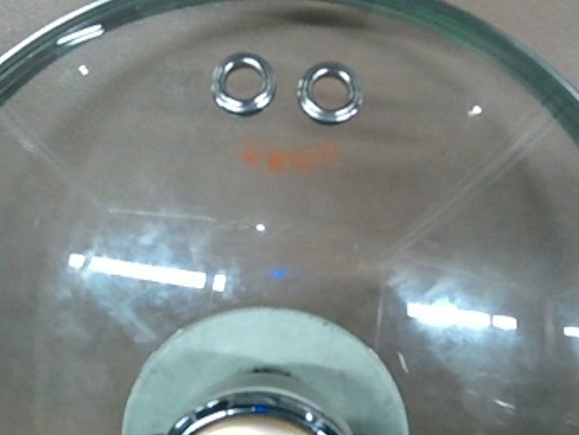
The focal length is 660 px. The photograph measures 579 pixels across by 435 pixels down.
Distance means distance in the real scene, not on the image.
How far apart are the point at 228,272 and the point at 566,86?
0.11 meters

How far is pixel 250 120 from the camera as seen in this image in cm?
20.2

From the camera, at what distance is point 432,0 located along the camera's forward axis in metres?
0.18

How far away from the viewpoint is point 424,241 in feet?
0.68

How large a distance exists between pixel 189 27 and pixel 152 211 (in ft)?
0.19

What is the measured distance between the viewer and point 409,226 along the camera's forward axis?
8.10 inches

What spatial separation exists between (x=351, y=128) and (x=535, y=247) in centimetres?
6.8

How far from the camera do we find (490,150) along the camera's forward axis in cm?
19.9

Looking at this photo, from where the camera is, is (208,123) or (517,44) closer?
(517,44)

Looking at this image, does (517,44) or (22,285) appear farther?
(22,285)

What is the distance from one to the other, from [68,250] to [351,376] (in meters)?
0.11

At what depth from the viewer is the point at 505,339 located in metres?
0.21

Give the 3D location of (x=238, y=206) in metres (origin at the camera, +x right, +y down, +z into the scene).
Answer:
(-0.016, -0.003, 0.207)

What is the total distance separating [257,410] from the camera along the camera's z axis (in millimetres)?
129

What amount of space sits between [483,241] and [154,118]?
4.28 inches

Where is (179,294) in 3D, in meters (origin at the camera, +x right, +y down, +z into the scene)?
(-0.035, 0.025, 0.209)

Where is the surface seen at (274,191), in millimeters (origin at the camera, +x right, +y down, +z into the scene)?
(-5, -8, 206)

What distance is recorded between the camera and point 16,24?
0.22m

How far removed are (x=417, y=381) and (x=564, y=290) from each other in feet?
0.18

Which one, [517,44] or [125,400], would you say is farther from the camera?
[125,400]

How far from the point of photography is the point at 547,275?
202 millimetres
